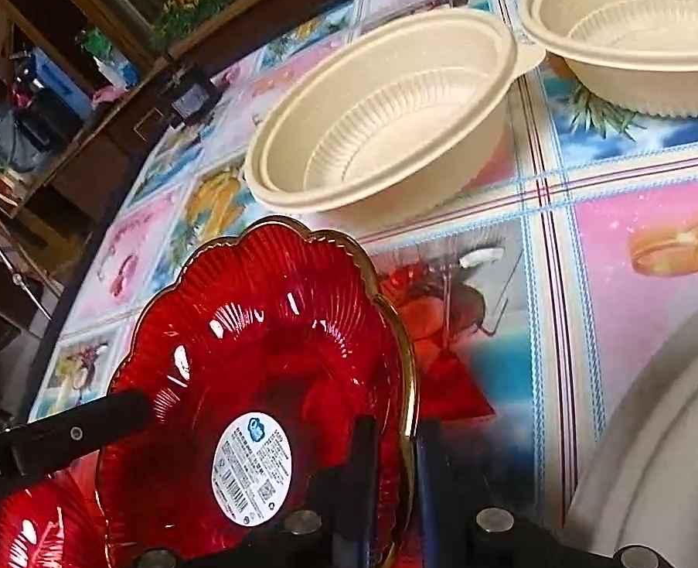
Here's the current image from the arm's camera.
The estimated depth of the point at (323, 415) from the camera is 17cm.
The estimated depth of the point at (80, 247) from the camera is 198cm.
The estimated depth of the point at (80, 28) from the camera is 123cm.
